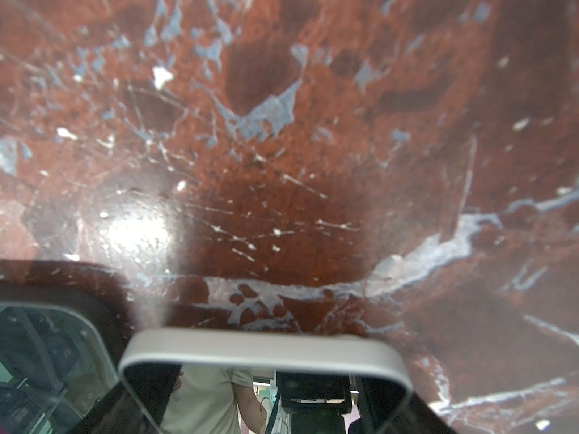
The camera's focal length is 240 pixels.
In terms of depth, which comes first from the camera: pixel column 143, row 143 or pixel column 88, row 382?
Pixel column 143, row 143

What's the depth of pixel column 323, row 176 in this frame? Answer in inches.
About 2.6 inches

So how far away from us is pixel column 76, row 338 in this picture? Answer in inches.
About 2.9 inches

Estimate the distance from the camera to pixel column 232, row 254. Answer in inches.
About 3.0 inches

Can you measure pixel column 42, row 133 to pixel column 232, row 254? Answer in inches.
About 2.3 inches

What distance separates pixel column 42, row 133 from the camera? Answer in inches.
About 2.2 inches

Give me the range from the camera to pixel column 357, row 167. Answer in inches.
About 2.6 inches

how far is pixel column 76, row 338 from pixel column 357, row 167 in real life
Answer in inches.
About 4.1 inches

